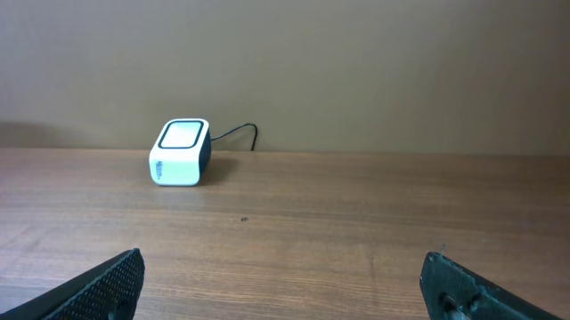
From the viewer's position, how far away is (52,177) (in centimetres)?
55.9

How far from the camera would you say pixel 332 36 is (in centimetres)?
52.9

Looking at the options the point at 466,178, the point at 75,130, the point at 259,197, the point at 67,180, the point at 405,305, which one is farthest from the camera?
the point at 75,130

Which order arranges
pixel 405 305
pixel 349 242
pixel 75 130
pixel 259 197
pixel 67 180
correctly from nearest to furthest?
pixel 405 305
pixel 349 242
pixel 259 197
pixel 67 180
pixel 75 130

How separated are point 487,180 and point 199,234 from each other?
0.491m

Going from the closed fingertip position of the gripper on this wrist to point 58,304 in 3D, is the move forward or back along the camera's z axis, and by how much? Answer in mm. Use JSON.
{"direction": "back", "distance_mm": 34}

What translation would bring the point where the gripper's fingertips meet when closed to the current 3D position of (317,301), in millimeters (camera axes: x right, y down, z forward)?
(36, 111, 199)

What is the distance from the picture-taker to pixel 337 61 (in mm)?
548

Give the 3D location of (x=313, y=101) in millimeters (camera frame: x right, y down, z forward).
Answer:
(62, -117, 588)

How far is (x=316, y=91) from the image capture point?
1.895ft

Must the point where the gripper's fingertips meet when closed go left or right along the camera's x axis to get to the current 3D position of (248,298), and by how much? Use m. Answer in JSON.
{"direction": "left", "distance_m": 0.035}

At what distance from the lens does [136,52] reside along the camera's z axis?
58.0 cm

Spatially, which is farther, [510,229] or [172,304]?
[510,229]

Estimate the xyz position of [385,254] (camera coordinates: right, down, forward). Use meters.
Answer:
(0.125, 0.116, 0.349)

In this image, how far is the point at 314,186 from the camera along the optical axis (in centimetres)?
49.9

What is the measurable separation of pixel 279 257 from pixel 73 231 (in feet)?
0.977

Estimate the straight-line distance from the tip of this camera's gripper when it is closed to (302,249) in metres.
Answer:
0.280

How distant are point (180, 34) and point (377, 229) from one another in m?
0.498

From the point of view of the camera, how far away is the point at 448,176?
52.0 centimetres

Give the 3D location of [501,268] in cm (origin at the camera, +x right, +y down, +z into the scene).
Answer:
(25.1, 12.5, 32.6)

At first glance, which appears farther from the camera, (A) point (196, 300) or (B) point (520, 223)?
(B) point (520, 223)

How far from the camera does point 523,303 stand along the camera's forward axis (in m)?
0.062

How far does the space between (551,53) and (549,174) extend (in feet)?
0.702

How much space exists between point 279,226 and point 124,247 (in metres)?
0.204

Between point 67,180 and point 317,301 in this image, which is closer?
point 317,301

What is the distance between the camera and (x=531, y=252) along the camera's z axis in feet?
1.142

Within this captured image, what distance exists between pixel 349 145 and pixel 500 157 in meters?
0.304
